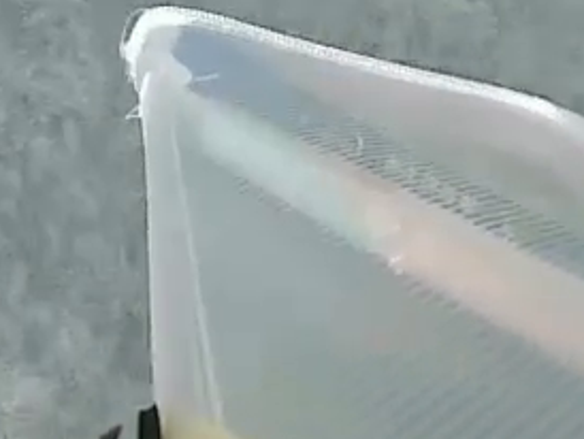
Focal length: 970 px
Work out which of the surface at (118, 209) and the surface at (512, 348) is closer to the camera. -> the surface at (512, 348)
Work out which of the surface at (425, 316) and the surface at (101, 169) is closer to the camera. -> the surface at (425, 316)
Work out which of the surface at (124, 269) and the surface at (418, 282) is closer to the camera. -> the surface at (418, 282)
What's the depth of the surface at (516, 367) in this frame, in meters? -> Somewhere near 0.184 metres.
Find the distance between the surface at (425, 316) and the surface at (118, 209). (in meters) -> Straight line: 0.129 metres.
